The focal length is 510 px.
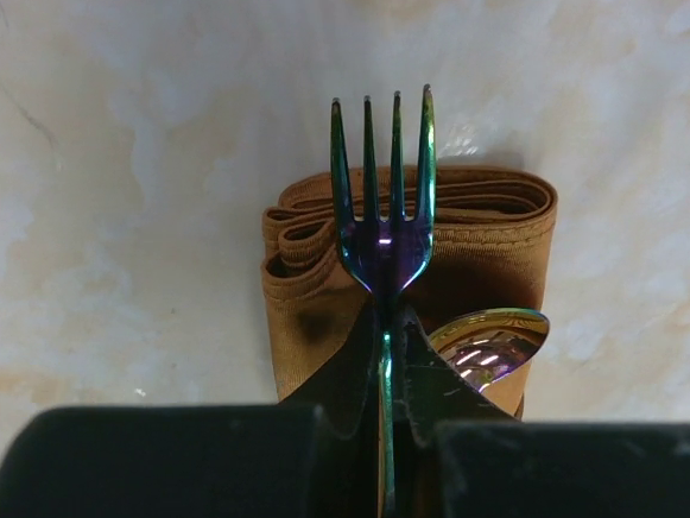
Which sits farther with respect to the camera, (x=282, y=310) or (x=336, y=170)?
(x=282, y=310)

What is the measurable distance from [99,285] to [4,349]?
0.114 feet

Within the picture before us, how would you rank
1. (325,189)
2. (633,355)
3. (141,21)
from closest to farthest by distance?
(141,21) < (325,189) < (633,355)

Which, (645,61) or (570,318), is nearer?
(645,61)

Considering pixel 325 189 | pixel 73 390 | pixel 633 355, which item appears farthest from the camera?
pixel 633 355

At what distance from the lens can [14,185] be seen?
12.7 cm

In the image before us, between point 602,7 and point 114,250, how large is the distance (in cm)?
13.9

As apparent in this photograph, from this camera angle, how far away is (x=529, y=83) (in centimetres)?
12.9

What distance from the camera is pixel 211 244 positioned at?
14.2 cm

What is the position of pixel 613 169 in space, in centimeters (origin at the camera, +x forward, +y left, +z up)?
(14.6, -8.0, 2.7)

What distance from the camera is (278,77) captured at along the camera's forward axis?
12.1 cm

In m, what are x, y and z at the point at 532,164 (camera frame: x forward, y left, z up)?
(0.142, -0.053, 0.027)

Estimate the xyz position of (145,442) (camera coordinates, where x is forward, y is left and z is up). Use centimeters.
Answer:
(3.3, 1.2, -1.2)

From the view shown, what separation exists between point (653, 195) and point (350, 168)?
0.318 ft

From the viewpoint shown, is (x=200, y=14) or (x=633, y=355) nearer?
(x=200, y=14)

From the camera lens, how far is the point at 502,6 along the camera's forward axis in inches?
4.64

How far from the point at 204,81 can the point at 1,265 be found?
0.237 feet

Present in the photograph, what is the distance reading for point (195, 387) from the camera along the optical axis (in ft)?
0.555

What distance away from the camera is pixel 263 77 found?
121mm

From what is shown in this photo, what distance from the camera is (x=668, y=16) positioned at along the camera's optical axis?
0.123 m

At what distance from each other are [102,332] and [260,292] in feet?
0.151

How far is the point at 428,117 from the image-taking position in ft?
0.380

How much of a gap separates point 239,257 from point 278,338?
2.6 centimetres
